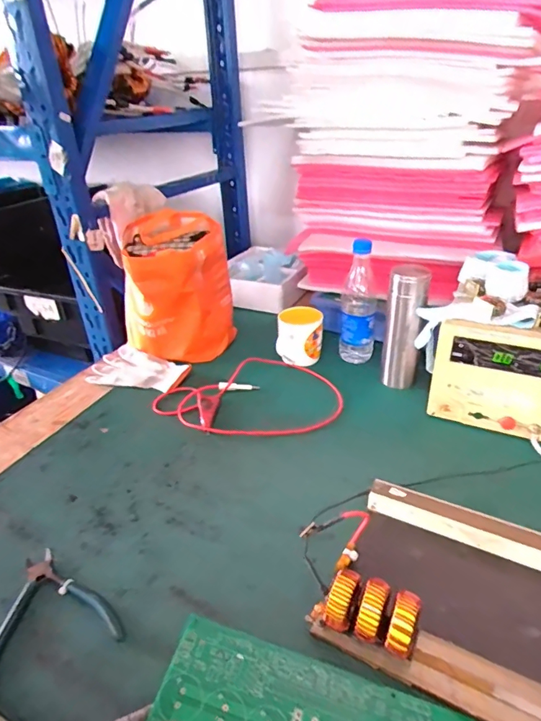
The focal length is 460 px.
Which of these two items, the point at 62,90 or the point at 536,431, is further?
the point at 62,90

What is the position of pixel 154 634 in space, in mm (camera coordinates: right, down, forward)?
(-114, 271, 453)

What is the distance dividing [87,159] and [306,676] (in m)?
0.834

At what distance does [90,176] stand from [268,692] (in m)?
0.841

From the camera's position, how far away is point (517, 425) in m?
0.663

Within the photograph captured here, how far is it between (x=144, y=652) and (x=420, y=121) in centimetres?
92.8

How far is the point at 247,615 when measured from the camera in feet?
1.539

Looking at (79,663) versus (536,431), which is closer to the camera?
(79,663)

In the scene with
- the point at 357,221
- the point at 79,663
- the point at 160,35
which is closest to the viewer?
the point at 79,663

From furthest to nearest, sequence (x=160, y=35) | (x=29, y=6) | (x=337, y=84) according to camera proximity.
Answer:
(x=160, y=35) → (x=337, y=84) → (x=29, y=6)

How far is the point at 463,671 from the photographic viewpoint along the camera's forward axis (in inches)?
15.88

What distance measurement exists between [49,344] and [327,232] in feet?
2.544

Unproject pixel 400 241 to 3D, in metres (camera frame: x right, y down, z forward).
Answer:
(0.279, -0.256, 0.981)

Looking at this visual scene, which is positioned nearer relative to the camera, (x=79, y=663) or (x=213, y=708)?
(x=213, y=708)

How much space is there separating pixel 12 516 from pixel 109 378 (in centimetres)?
30.6

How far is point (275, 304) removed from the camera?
103.2 centimetres

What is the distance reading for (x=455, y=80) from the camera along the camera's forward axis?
78.3 centimetres

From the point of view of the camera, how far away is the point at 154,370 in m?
0.848

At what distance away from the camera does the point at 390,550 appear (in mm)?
512

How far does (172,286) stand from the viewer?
788mm

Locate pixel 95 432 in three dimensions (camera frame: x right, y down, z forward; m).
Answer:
(-0.272, 0.113, 0.713)

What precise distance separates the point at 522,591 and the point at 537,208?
2.000ft

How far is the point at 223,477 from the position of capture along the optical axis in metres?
0.628
